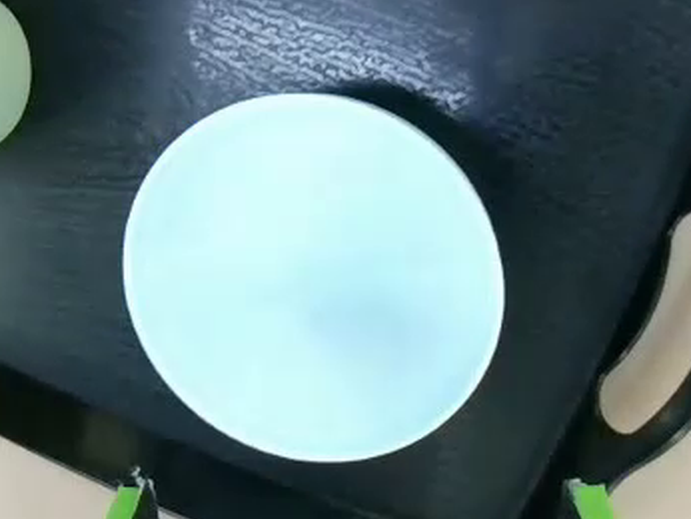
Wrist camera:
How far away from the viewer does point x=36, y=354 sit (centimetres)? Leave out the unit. 30.3
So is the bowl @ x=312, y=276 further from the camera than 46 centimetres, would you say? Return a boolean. False
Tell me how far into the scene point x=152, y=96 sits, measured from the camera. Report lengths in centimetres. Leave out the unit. 25.5
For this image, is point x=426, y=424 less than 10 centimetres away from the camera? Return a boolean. False
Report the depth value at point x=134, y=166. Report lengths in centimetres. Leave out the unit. 26.5
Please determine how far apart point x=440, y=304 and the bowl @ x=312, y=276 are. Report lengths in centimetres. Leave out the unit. 3.7
